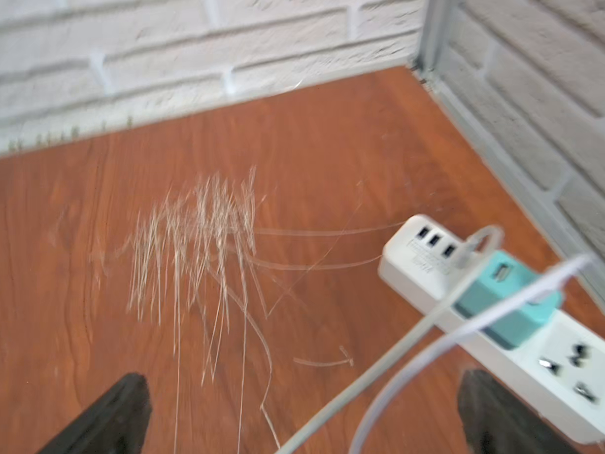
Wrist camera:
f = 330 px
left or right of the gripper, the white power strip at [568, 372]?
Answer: Right
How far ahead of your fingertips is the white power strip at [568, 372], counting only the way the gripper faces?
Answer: About 7.1 centimetres
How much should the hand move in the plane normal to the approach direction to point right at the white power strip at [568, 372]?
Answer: Right: 15.2 centimetres / down: 8.2 centimetres
